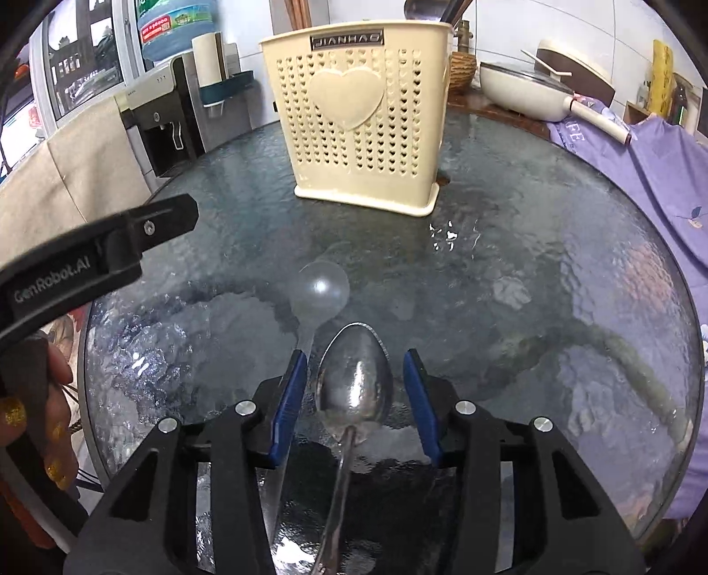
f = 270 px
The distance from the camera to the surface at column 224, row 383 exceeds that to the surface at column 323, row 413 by 2.6 centimeters.
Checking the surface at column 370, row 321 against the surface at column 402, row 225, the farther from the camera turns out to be the surface at column 402, row 225.
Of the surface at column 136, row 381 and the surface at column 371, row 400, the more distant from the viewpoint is the surface at column 136, row 381.
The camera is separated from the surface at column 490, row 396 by 12.0 centimeters.
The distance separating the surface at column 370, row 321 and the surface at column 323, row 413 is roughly 6.4 centimeters.
